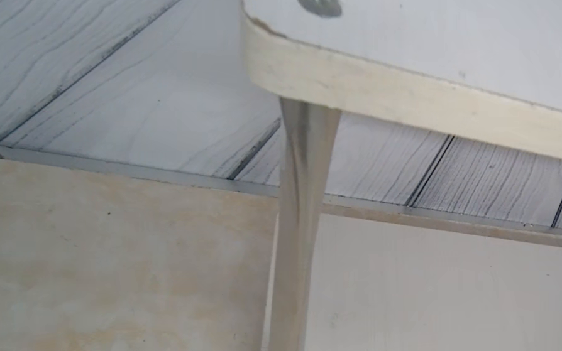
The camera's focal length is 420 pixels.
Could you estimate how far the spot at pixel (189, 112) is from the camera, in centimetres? About 51.0 cm
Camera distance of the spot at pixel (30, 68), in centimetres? About 50.3 cm
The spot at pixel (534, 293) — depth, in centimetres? About 38.9 cm
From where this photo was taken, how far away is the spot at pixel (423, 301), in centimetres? About 37.9 cm
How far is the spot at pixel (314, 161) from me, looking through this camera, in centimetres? About 15.3 cm
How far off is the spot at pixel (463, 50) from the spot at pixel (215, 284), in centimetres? About 37.8 cm
